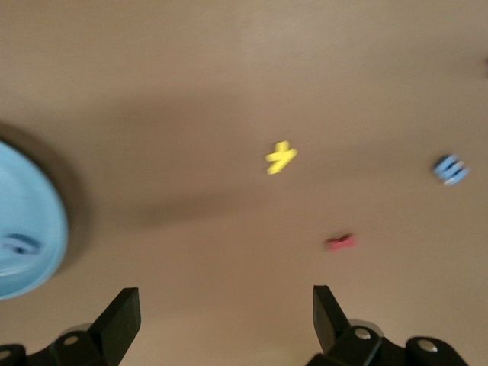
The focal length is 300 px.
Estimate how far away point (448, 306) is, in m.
0.446
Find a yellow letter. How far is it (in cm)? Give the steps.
Pixel: (281, 157)
Opposite edges: (266, 168), (290, 145)
Size in the image = sqrt((290 - 266)^2 + (168 - 145)^2) = 33 px
Actual size ≈ 3.7 cm
Distance from the camera = focal length * actual size / size in the image = 300 * 3.7 / 33 = 33.6 cm
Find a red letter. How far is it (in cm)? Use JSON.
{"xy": [340, 242], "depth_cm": 37.5}
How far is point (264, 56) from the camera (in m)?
0.293
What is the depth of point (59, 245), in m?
0.319
